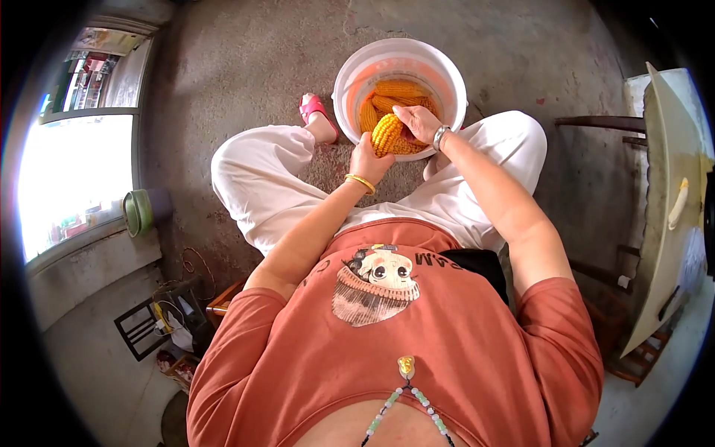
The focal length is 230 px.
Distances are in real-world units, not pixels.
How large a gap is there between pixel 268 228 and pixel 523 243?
458 millimetres

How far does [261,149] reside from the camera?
17.53 inches

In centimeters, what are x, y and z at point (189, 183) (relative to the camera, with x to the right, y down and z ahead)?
(-96.1, -22.6, 89.7)

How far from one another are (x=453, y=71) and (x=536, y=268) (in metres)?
0.450

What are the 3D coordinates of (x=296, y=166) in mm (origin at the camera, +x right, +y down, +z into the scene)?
(-207, -164, 586)

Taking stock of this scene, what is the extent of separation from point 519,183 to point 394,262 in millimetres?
235

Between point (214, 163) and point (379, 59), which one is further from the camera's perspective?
point (379, 59)

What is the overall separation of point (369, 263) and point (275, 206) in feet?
0.860

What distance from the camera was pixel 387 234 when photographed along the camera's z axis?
1.130 feet

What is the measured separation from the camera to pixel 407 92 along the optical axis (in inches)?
24.62

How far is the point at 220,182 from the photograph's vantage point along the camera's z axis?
0.410 metres

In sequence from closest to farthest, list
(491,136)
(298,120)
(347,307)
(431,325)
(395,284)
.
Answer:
(431,325) → (347,307) → (395,284) → (491,136) → (298,120)

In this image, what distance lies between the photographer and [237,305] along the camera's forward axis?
0.252 metres

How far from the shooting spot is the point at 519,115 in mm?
338

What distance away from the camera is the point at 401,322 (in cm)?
20.0

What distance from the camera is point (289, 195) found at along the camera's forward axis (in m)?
0.453

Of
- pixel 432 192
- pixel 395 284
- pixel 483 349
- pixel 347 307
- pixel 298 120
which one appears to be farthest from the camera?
pixel 298 120

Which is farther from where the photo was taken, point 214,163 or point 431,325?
point 214,163

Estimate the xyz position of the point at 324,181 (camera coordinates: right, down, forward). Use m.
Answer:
(-0.187, -0.176, 0.867)

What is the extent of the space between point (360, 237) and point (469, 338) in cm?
21.8

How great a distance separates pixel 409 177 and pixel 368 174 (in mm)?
454

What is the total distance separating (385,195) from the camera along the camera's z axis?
2.815 feet

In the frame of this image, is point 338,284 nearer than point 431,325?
No
